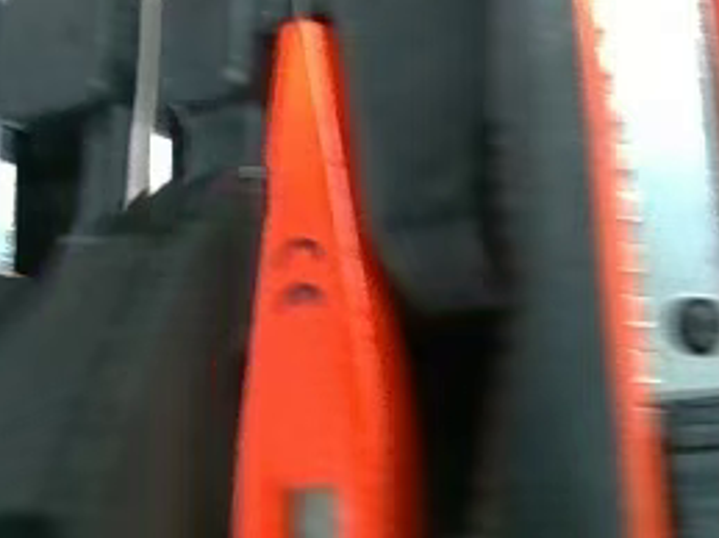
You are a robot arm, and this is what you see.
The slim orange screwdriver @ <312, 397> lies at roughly 100 millimeters from the camera.
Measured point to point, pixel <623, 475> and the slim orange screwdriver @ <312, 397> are 31 millimeters apart.
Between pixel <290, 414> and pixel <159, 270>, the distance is 22 millimeters.
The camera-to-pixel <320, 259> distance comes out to 104 millimeters.
